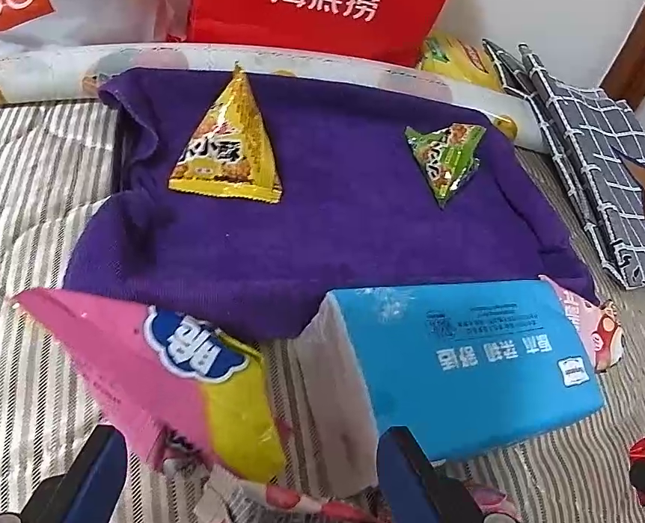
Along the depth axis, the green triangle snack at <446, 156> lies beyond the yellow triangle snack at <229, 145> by 0.07 m.
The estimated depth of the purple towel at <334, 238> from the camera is 0.30 m.
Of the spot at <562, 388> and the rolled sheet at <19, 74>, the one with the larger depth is the rolled sheet at <19, 74>.
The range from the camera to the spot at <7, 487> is 0.15 m.
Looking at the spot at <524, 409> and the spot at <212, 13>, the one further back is the spot at <212, 13>.
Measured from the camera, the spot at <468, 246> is 0.34 m away.
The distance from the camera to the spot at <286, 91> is 0.36 m.
